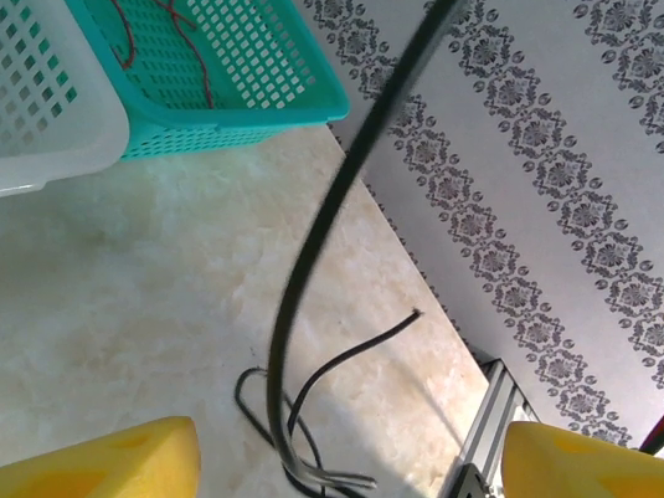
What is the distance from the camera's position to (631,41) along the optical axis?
529 mm

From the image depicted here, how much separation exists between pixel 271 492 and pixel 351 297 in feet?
0.742

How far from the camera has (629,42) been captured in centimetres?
53.0

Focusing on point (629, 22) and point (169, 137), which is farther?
point (629, 22)

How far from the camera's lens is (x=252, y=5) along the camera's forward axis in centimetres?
50.3

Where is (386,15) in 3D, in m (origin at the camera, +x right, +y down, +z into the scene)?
(0.073, -0.309, 0.652)

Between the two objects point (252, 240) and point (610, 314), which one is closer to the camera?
point (252, 240)

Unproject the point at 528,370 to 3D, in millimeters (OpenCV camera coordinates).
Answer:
(287, 178, 697)

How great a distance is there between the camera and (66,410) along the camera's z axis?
0.919 feet

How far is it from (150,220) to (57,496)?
0.334 m

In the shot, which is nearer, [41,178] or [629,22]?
[41,178]

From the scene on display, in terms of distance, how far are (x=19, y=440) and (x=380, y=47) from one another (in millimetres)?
602

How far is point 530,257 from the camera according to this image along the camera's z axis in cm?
65.1

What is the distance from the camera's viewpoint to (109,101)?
0.882ft

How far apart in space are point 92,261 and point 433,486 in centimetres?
37.6

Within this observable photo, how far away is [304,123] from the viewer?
16.10 inches

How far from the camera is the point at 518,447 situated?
8.5 cm

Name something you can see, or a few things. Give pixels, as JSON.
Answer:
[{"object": "black cable", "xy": [281, 337]}]
